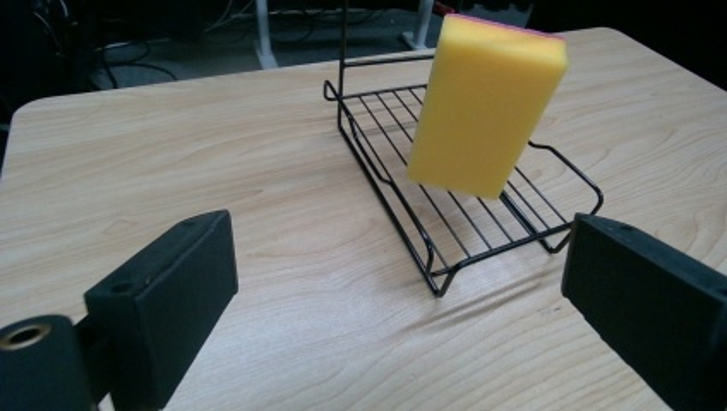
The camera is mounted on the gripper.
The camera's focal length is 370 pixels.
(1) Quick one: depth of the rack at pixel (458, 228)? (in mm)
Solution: 299 mm
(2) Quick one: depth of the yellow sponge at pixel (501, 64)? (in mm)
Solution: 198 mm
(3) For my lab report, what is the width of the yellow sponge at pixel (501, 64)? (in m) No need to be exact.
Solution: 0.07 m
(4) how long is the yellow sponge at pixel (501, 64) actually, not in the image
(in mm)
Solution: 109 mm
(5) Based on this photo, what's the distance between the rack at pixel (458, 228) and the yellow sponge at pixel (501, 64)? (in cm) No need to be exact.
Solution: 14 cm
